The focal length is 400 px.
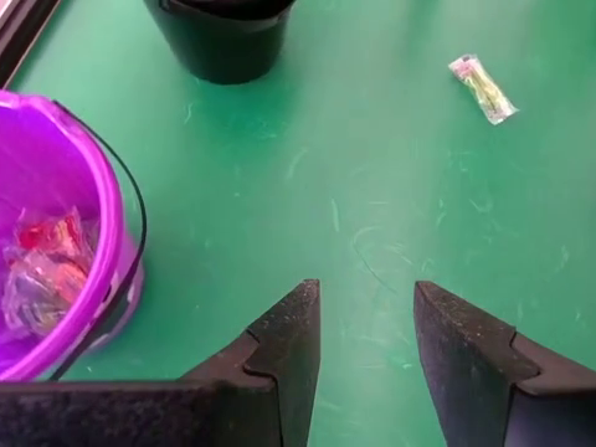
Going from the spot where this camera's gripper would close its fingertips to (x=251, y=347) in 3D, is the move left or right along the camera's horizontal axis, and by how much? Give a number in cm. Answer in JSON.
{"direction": "left", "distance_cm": 2.7}

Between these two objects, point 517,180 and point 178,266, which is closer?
point 178,266

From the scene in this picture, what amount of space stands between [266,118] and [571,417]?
0.363 metres

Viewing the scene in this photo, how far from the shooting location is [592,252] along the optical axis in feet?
1.129

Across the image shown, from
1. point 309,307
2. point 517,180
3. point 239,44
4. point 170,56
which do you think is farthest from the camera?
point 170,56

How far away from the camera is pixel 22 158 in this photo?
268 mm

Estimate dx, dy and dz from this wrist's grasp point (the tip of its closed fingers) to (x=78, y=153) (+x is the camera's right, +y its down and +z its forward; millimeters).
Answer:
(-135, -57, 114)

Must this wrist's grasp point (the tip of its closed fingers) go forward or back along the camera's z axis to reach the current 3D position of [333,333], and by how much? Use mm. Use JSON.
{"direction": "forward", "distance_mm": 213}

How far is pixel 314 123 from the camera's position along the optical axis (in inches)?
14.95

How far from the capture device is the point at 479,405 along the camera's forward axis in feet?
0.219

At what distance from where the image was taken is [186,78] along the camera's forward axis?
0.393 metres

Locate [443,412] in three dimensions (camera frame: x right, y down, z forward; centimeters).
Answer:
(3.1, 4.0, 8.3)

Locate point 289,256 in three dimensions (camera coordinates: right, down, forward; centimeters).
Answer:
(-0.6, 2.8, 34.0)

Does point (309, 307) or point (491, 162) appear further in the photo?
point (491, 162)

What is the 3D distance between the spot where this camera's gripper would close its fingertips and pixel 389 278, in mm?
236

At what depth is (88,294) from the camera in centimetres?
19.6

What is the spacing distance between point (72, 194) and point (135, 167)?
71mm

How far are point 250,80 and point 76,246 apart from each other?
210 mm

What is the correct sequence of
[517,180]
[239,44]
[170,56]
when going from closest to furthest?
[239,44] < [517,180] < [170,56]

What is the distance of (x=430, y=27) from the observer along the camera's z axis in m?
0.418

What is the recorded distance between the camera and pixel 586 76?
40.4cm

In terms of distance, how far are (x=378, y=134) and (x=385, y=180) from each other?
0.048 metres

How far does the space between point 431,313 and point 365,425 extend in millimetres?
252

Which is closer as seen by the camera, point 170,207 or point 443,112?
point 170,207

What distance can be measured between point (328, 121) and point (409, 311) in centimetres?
18.9

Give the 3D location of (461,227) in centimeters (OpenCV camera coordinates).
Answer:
(14.7, 0.4, 35.0)

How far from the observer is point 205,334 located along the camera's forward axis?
0.320m
